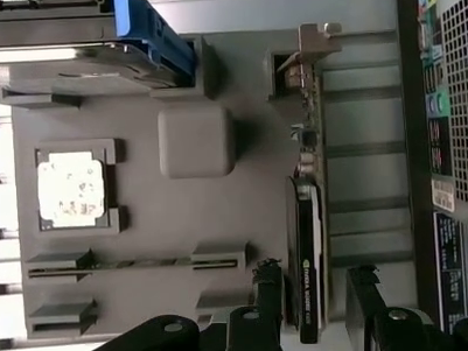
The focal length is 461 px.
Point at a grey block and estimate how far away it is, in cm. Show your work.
Location: (198, 139)
Edges: (158, 145), (233, 140)
Apparent span = √((233 - 158)² + (145 - 140)²) = 75 px
True span ≈ 3.0 cm
Depth = focal length · true span / apparent span = 461 · 3.0 / 75 = 18.4 cm
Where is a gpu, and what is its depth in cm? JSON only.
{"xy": [308, 256], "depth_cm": 24.9}
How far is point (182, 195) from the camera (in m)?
0.321
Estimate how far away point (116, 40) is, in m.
0.172
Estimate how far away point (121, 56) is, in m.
0.184
